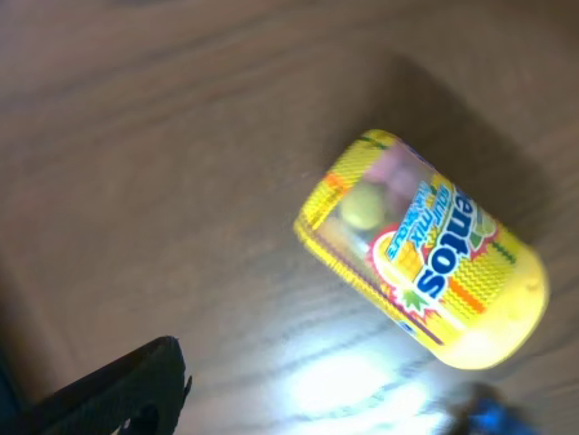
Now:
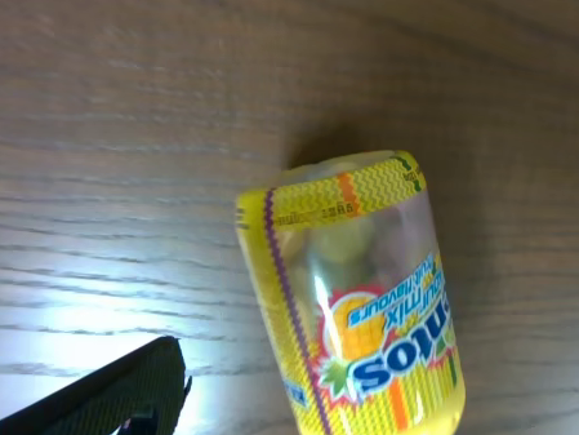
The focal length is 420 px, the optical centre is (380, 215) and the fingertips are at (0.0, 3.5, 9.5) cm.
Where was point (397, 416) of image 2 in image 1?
[469, 302]
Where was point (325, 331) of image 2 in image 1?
[381, 272]
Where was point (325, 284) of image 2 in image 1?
[361, 242]
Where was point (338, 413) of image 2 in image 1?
[432, 323]
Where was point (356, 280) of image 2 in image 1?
[381, 228]
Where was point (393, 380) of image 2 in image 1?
[448, 279]
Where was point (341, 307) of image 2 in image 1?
[378, 252]
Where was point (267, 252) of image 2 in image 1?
[320, 246]
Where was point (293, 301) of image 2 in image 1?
[353, 266]
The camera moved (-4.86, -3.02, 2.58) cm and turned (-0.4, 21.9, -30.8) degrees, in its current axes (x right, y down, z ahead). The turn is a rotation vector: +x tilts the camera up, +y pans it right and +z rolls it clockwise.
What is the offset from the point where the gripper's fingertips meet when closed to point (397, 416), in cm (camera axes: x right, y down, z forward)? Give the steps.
Match in image 1: (469, 302)
Lens distortion: small
With the camera's turn undone = (469, 302) rotated by (0.4, -21.9, 30.8) degrees = (257, 291)
Shift in x = 257 - 397 = -140 px
Pixels from centre = 257 - 380 = -123 px
Depth = (focal length × move right - pixels from centre × move ahead) / shift = (420 × (-4.86) - (-123) × 2.58) / (-140) = (-2041.2 - (-317.34)) / (-140) = -1723.86 / (-140) = 12.3 cm
Right of the camera = (x - centre x) × depth / focal length = (397 - 380) × 12.3 / 420 = 0.5 cm
Down from the camera = (y - centre y) × depth / focal length = (416 - 215) × 12.3 / 420 = 5.9 cm
Offset = (right, down, depth) - fingertips = (0.5, 5.9, 12.3) - (0.0, 3.5, 9.5) = (0.5, 2.4, 2.8) cm
Between the fingers? no
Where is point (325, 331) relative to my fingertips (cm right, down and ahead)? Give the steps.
Match in image 1: (381, 272)
Lens distortion: small
With the camera's turn undone = (381, 272) rotated by (0.4, -21.9, 30.8) degrees = (188, 221)
Shift in x = 188 - 325 = -137 px
Pixels from centre = 188 - 380 = -192 px
Depth = (focal length × move right - pixels from centre × move ahead) / shift = (420 × (-4.86) - (-192) × 2.58) / (-137) = (-2041.2 - (-495.36)) / (-137) = -1545.84 / (-137) = 11.3 cm
Right of the camera = (x - centre x) × depth / focal length = (325 - 380) × 11.3 / 420 = -1.5 cm
Down from the camera = (y - centre y) × depth / focal length = (331 - 215) × 11.3 / 420 = 3.1 cm
Offset = (right, down, depth) - fingertips = (-1.5, 3.1, 11.3) - (0.0, 3.5, 9.5) = (-1.5, -0.4, 1.8) cm
Between the fingers? no
